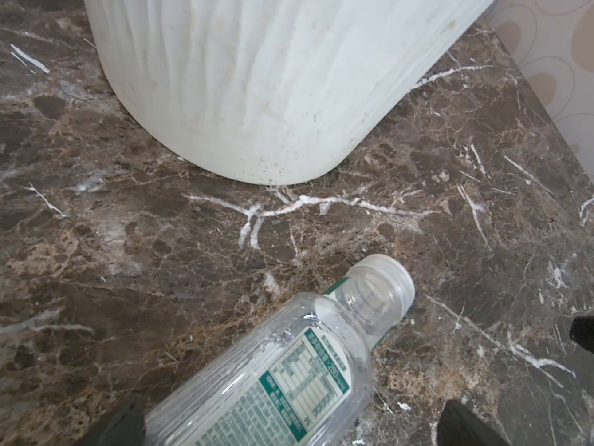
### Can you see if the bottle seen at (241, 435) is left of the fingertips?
yes

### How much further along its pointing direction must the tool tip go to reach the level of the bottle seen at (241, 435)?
About 0.007 metres.

